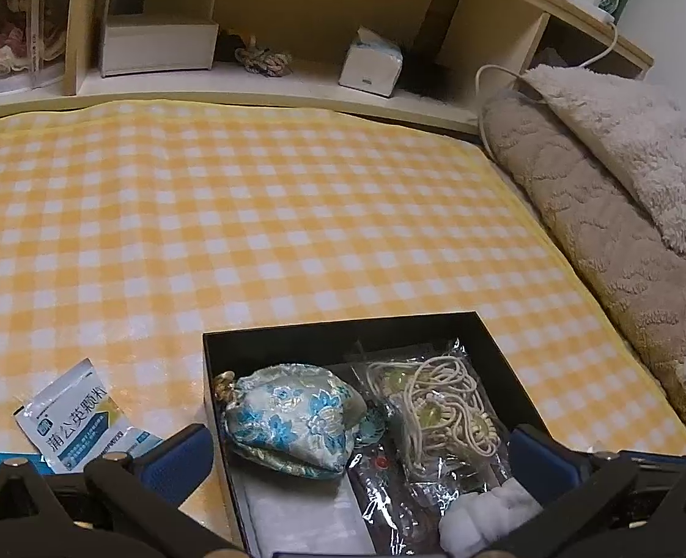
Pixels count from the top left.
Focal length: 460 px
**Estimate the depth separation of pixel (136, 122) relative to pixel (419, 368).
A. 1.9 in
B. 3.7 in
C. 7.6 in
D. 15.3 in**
C.

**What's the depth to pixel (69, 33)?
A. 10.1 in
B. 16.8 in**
B.

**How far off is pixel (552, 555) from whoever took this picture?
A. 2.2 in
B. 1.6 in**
A.

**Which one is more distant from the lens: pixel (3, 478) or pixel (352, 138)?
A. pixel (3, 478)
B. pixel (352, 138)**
B.

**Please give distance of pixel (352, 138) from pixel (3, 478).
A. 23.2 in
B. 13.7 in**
A.

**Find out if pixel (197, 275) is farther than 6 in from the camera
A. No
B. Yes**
B.

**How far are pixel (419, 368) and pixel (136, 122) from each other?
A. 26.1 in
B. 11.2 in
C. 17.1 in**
C.

